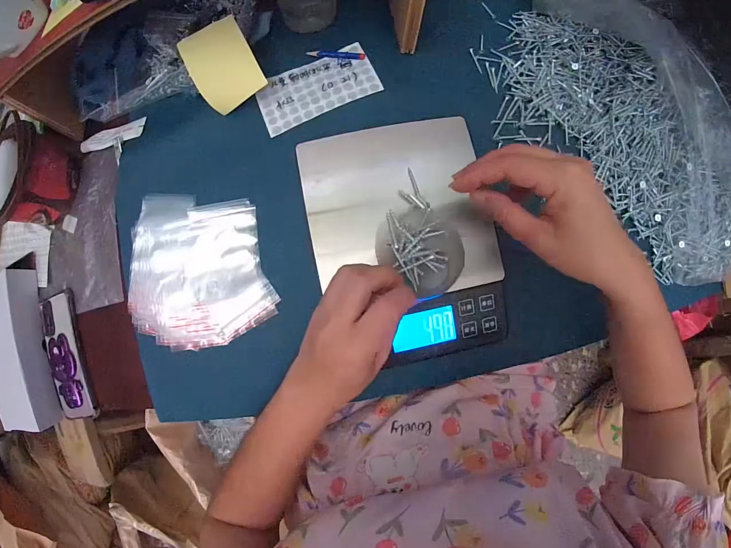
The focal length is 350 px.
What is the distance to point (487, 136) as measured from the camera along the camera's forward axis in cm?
32.9

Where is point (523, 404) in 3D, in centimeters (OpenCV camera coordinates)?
(18.0, 14.9, 35.2)

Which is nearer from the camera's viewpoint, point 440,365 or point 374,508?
point 374,508

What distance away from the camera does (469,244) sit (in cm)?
29.5

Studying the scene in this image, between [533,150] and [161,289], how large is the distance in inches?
14.00

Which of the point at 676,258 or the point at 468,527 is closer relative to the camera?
the point at 468,527

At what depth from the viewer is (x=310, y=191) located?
297 millimetres

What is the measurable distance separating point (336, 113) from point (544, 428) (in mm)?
438

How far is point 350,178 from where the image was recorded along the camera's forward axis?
297mm

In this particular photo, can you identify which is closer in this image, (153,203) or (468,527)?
(468,527)

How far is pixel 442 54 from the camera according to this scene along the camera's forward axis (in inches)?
13.26

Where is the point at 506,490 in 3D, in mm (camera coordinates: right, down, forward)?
(106, 168, 217)

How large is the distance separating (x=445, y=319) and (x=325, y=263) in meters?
0.119

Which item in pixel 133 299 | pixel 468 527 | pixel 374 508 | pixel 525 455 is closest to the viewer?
pixel 468 527

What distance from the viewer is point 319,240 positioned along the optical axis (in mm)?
296

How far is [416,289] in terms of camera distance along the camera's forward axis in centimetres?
27.6

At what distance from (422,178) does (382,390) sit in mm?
208

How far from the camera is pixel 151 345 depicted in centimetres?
32.5

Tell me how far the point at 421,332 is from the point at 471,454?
13.0cm

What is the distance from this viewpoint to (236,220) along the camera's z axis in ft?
1.079

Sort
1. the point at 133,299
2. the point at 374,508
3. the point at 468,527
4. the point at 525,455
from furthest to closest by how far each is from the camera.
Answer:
the point at 133,299
the point at 525,455
the point at 374,508
the point at 468,527

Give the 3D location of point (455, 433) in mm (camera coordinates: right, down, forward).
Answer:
(89, 160, 318)

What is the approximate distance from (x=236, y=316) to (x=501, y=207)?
25.5 centimetres
